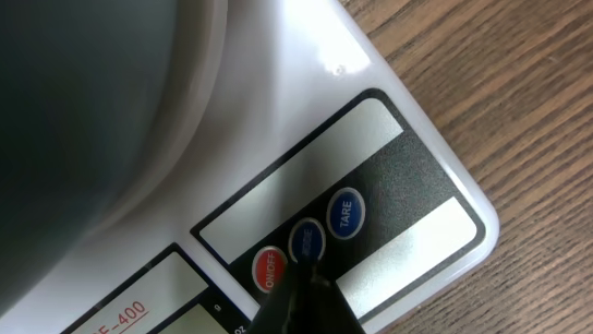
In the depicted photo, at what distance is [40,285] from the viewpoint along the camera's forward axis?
11.4 cm

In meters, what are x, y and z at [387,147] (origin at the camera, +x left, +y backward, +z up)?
(-0.025, -0.096, 0.005)

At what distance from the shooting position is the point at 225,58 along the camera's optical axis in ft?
0.310

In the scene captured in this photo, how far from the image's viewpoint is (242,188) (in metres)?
0.101

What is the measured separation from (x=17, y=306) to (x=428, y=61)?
15.2 cm

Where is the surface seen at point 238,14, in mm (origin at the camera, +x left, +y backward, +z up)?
(15, -92, 40)

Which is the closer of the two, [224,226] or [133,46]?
[133,46]

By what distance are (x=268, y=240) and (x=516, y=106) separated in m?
0.087

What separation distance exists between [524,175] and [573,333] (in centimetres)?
5.7

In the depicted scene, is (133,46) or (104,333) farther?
(104,333)

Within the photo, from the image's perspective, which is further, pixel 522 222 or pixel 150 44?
pixel 522 222

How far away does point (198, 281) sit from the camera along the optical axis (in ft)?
0.358

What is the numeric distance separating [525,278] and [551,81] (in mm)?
64

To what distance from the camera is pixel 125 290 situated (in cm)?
11.1

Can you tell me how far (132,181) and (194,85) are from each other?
0.102ft

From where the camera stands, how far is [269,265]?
0.107 m

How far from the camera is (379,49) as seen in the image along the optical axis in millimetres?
111

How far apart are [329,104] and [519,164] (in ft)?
0.216

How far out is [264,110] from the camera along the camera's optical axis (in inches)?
3.80

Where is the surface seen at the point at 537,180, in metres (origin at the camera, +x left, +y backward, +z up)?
(-0.077, -0.109, -0.004)

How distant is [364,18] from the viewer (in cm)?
11.0
